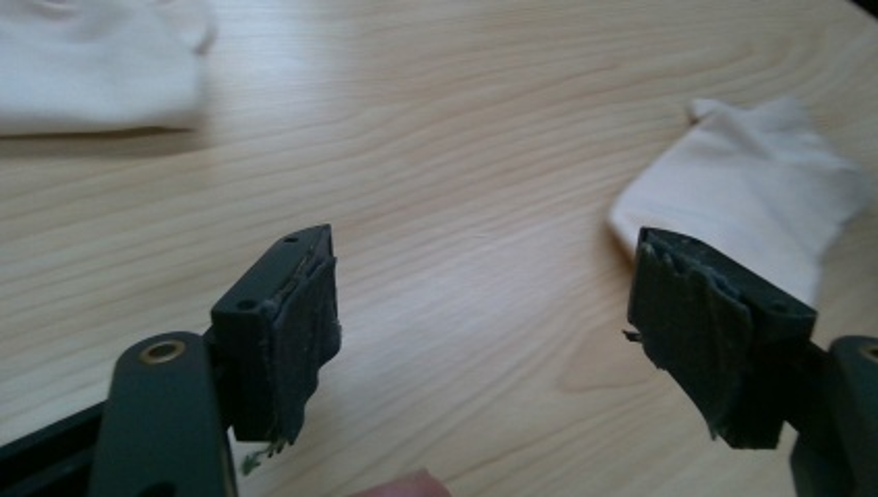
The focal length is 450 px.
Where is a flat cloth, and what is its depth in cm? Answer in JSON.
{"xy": [750, 212], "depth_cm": 20.8}
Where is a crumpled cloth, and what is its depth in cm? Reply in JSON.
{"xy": [98, 67], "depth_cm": 14.6}
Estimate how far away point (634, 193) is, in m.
0.194
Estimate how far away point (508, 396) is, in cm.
13.4
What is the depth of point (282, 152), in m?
0.164
